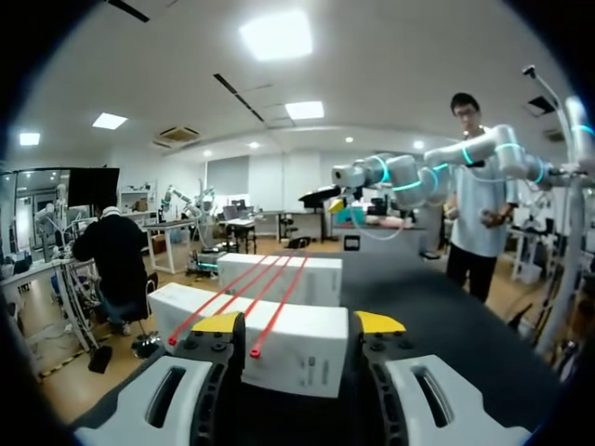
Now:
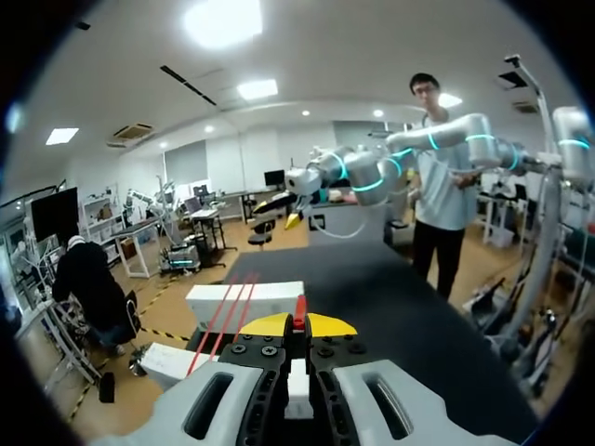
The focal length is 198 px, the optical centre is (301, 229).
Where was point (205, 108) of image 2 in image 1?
[253, 123]
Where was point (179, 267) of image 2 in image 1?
[207, 269]
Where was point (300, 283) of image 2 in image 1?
[339, 261]
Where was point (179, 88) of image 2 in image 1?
[230, 99]
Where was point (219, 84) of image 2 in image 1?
[269, 100]
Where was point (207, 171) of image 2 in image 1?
[248, 186]
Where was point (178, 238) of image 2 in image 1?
[211, 243]
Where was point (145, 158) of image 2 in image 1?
[188, 163]
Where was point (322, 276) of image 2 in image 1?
[358, 275]
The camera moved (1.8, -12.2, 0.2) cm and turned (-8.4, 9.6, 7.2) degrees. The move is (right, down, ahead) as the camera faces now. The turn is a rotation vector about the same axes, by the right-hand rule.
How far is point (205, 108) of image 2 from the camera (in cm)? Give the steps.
Same point in image 1: (253, 123)
Lens distortion: too large to triangulate
Estimated depth ≈ 283.6 cm
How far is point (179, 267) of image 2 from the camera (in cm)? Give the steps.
Same point in image 1: (207, 269)
Lens distortion: too large to triangulate
Estimated depth ≈ 232.3 cm
